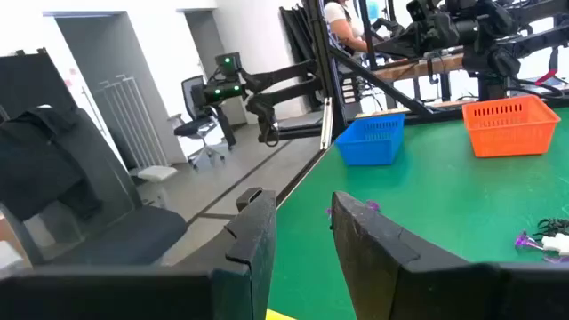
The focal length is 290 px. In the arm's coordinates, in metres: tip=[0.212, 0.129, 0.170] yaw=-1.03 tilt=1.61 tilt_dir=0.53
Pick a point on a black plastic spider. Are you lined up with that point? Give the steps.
Black plastic spider: at (552, 227)
Where the gripper would land if lowered straight down: below the image
Error right in the image ≈ 0.226 m
Error up in the image ≈ 0.157 m
Image right, in the arm's axes = (cos(yaw), sin(yaw)) = (cos(-1.03), sin(-1.03)) = (0.515, -0.857)
Image up, in the arm's axes = (-sin(yaw), cos(yaw)) = (0.857, 0.515)
Move = error right × image right + error up × image up = 0.226 × (0.515, -0.857) + 0.157 × (0.857, 0.515) = (0.251, -0.113) m
Target = tip + move = (0.212, 0.129) + (0.251, -0.113) = (0.463, 0.016) m
Length of the move = √(0.251² + (-0.113)²) = 0.275 m
Lined up (within 0.02 m)? 0.275 ≥ 0.02, so no
